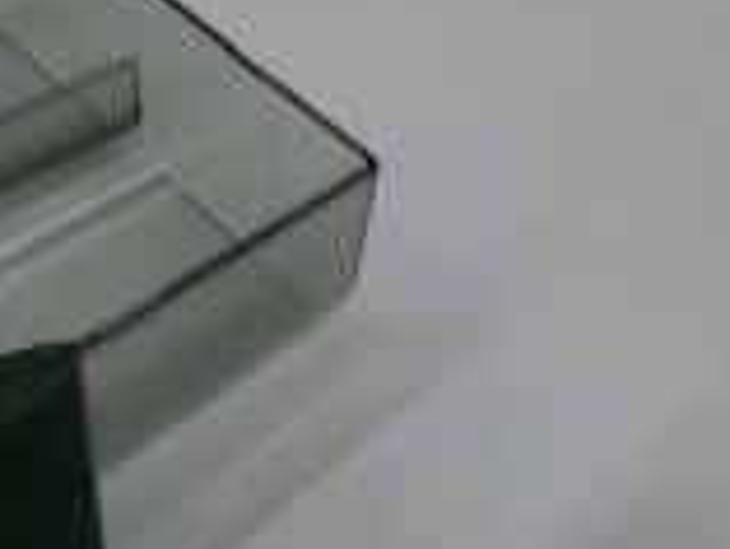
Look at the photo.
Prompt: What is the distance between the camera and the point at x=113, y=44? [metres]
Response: 0.204 metres

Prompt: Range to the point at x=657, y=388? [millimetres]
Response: 200 millimetres

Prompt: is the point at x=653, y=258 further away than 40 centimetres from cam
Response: Nope

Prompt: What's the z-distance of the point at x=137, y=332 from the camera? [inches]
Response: 5.7 inches

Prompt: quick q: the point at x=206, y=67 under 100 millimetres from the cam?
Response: Nope

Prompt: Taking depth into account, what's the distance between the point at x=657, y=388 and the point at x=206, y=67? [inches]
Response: 4.2 inches

